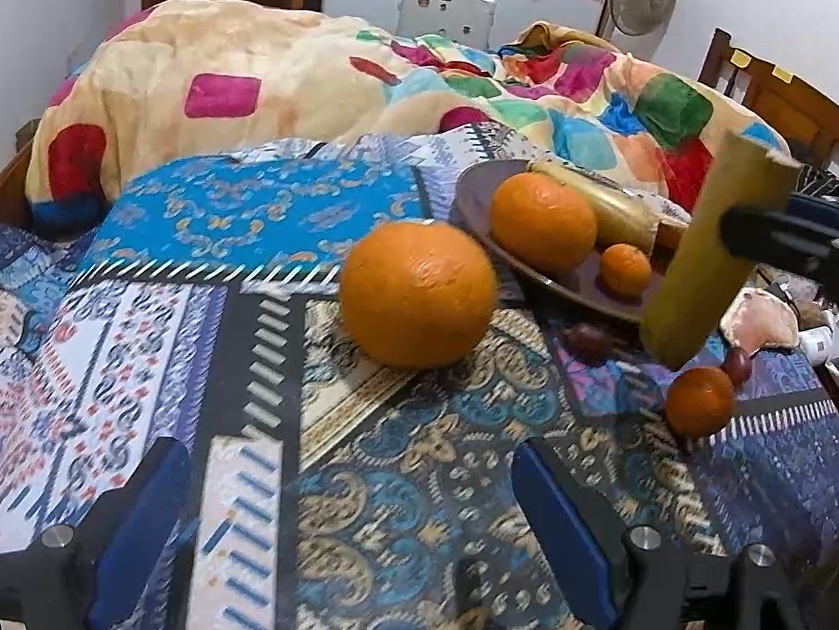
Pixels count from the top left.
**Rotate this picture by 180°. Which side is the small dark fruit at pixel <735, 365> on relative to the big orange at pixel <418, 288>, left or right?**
Left

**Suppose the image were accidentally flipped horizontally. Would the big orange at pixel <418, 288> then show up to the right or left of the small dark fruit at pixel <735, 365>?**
Right

